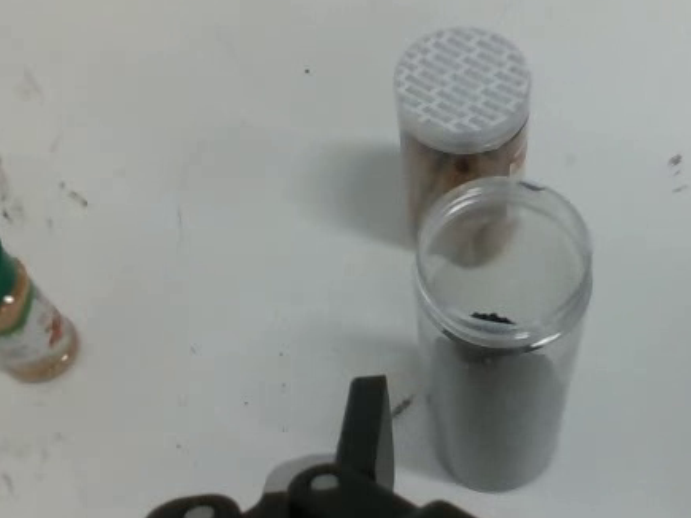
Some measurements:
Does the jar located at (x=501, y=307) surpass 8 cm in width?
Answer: No
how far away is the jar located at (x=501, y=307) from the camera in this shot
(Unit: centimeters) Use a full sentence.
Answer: The camera depth at the jar located at (x=501, y=307) is 32 cm.
